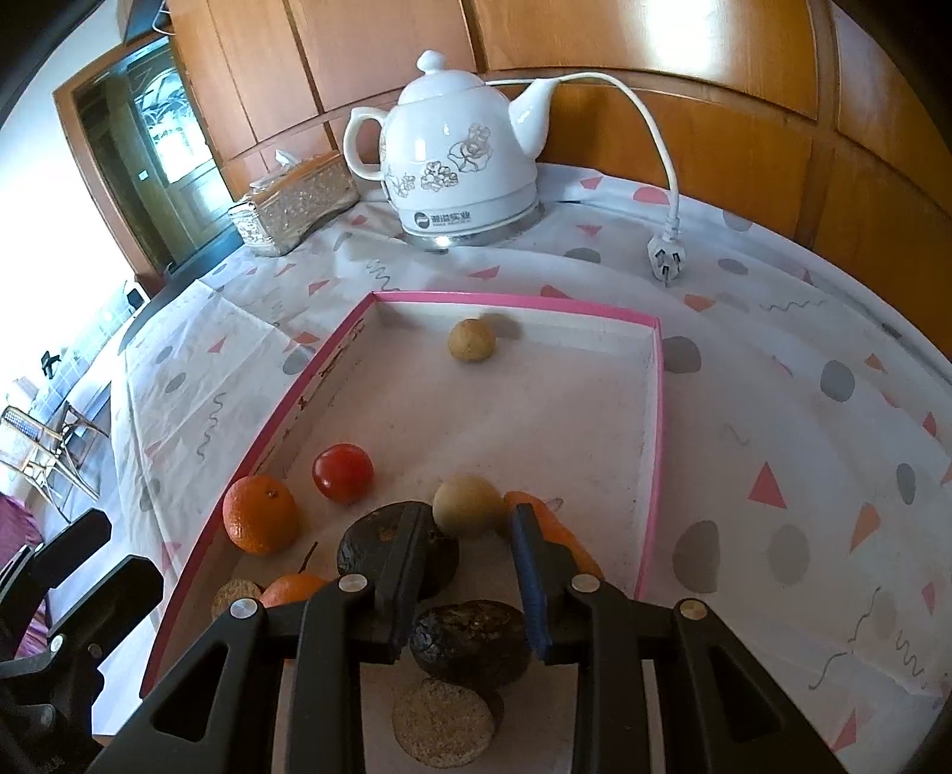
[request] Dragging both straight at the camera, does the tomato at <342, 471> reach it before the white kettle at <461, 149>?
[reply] yes
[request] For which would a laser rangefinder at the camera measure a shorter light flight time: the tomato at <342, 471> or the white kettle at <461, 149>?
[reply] the tomato
